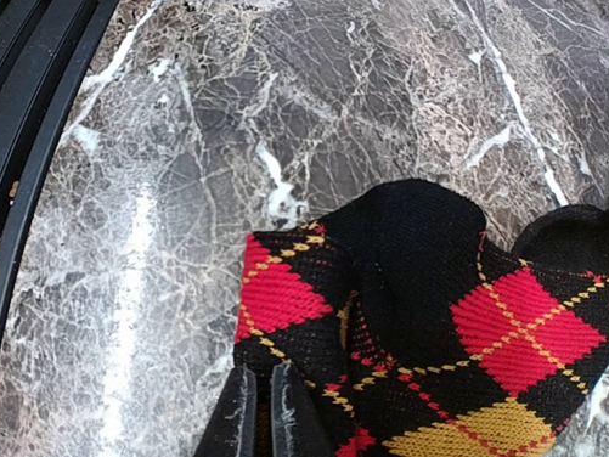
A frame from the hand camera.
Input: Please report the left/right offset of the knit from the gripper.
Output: 0.045 m right
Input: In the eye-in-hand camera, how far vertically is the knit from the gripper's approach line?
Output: 0.008 m up
